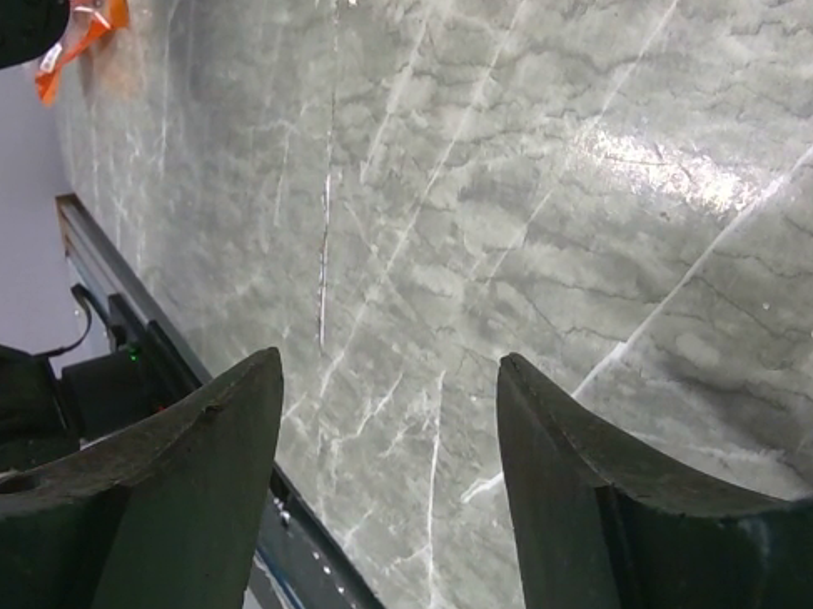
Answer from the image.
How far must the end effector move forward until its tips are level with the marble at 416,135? around 8.4 cm
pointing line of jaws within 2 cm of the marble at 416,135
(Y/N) Y
